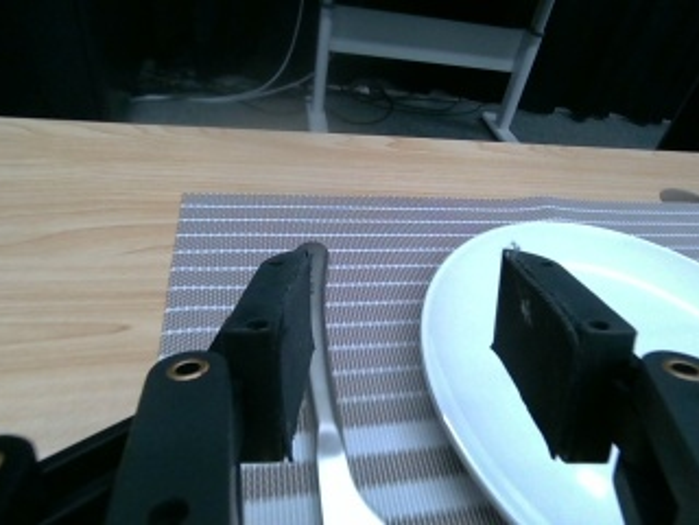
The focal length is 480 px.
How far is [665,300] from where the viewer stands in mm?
250

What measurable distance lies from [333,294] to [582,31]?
2095mm

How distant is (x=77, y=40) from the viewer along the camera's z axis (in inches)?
43.10

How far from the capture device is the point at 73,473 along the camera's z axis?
2.46 inches

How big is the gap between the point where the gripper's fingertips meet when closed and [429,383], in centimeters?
7.4

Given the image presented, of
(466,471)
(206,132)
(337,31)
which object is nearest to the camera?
(466,471)

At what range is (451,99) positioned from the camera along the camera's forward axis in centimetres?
198.3

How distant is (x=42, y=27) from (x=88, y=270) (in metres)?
1.121

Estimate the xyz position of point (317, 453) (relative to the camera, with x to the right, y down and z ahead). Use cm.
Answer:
(-1.1, 6.8, 16.8)

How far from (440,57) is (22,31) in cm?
118.9

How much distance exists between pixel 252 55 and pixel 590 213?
1688 millimetres

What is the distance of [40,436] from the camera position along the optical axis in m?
0.161

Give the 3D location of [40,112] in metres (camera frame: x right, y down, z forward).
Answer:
(-0.746, -0.361, 1.152)

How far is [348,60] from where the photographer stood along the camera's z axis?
6.197 feet

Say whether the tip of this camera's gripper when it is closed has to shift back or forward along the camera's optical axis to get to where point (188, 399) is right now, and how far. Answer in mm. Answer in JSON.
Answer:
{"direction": "back", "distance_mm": 51}

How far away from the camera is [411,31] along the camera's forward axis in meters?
1.562

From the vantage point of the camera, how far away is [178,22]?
1.652m

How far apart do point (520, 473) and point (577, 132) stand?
82.74 inches

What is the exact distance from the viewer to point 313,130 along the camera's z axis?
1.588 m

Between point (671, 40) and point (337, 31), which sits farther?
point (671, 40)

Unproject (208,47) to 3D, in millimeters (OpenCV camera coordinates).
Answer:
(-507, -775, 1714)

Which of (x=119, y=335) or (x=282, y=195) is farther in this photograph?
(x=282, y=195)

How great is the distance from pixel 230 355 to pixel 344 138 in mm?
292

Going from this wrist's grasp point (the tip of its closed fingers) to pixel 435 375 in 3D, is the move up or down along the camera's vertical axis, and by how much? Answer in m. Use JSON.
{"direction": "down", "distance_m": 0.035}

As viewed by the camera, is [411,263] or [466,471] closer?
[466,471]

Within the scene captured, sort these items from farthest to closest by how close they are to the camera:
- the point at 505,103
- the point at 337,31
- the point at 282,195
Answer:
the point at 505,103 > the point at 337,31 > the point at 282,195

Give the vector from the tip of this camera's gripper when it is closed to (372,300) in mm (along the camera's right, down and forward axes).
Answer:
(-1, 11, 115)
